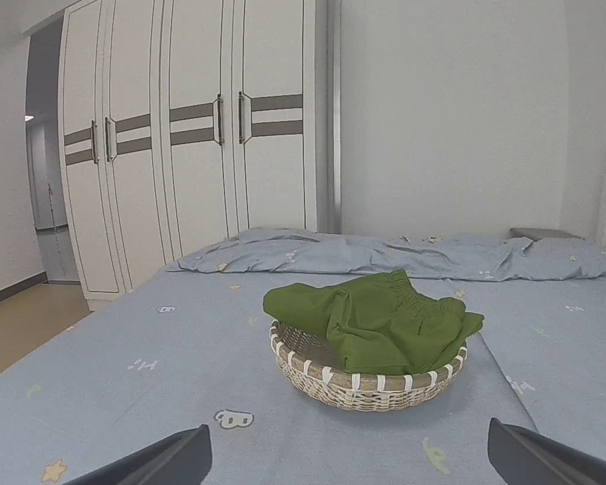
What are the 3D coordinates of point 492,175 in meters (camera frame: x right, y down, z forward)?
(1.187, -0.457, 1.705)

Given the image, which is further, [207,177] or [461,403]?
[207,177]

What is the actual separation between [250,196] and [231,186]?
4.31 inches

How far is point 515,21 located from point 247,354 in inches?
94.44

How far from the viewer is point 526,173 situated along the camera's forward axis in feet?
5.428

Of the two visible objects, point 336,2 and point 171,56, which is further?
point 336,2

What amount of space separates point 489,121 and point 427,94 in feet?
1.408

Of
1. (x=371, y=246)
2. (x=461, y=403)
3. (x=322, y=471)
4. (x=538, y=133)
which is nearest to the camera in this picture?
(x=322, y=471)

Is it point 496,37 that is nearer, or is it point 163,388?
point 163,388

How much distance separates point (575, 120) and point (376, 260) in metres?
1.808

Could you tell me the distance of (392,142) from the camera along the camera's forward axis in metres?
1.797

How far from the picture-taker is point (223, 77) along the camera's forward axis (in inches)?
55.02

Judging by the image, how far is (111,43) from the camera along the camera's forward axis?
1462 millimetres

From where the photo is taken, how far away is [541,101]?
154.4cm

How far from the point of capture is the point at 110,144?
5.192ft

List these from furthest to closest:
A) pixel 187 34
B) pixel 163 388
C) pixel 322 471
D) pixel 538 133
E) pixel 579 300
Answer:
pixel 538 133 → pixel 187 34 → pixel 579 300 → pixel 163 388 → pixel 322 471

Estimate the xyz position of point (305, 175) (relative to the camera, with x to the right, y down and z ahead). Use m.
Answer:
(0.010, -0.313, 1.426)

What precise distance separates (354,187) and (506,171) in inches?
39.30

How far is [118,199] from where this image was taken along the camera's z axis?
64.55 inches

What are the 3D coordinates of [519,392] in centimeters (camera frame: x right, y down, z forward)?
(30.0, 20.8, 32.8)

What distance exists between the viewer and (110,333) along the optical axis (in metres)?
0.596

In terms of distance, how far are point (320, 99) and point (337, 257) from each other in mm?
959

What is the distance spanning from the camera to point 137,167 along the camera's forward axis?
5.172 feet
